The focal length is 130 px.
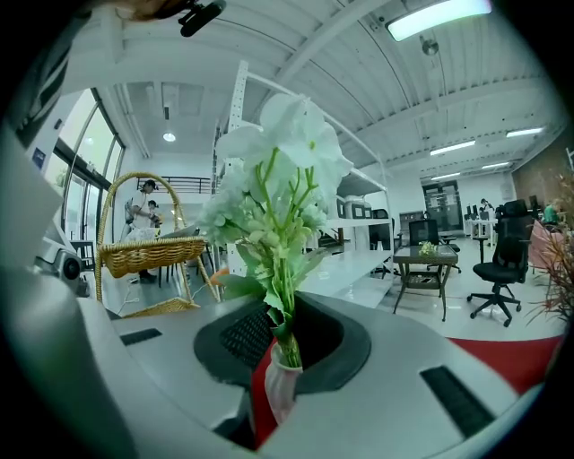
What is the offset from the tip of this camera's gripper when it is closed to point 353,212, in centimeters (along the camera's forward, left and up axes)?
(106.1, -61.4, 17.7)

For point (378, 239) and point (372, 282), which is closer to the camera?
point (372, 282)

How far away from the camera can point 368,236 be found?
1997 mm

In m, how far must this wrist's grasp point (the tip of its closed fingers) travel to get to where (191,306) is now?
0.32

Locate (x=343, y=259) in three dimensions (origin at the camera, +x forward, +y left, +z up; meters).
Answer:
(1.438, -0.622, -0.373)

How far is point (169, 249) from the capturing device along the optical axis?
0.14 metres

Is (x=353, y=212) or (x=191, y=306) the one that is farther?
(x=353, y=212)

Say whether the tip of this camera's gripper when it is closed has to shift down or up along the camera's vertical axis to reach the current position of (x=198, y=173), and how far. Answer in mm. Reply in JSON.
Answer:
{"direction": "up", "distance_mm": 2429}

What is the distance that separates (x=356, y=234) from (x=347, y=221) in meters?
1.34

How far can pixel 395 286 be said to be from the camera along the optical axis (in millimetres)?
1600

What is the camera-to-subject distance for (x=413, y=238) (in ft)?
5.52

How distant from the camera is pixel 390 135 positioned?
2259 millimetres

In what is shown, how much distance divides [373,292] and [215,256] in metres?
1.68

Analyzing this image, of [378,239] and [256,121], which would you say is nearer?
[256,121]

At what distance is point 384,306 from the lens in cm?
124.2

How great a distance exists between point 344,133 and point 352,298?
5.556 feet

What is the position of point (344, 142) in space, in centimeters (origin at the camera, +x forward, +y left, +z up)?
(122.8, -59.8, 87.5)

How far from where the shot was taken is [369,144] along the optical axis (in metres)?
2.69

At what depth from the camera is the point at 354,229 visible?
6.544 ft

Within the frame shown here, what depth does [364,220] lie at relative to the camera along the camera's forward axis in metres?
1.00

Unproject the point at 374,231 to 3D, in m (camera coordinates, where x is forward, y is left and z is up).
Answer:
(1.993, -1.416, -0.087)

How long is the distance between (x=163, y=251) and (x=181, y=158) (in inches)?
270.81

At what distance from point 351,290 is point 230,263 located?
63.26 inches

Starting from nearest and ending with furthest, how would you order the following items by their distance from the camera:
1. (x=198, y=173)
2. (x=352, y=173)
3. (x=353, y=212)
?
(x=352, y=173)
(x=353, y=212)
(x=198, y=173)

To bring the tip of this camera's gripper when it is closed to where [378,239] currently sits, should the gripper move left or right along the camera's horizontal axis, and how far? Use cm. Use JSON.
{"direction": "right", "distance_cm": 146.4}

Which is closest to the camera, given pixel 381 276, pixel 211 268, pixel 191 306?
pixel 191 306

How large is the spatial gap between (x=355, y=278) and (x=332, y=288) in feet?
0.80
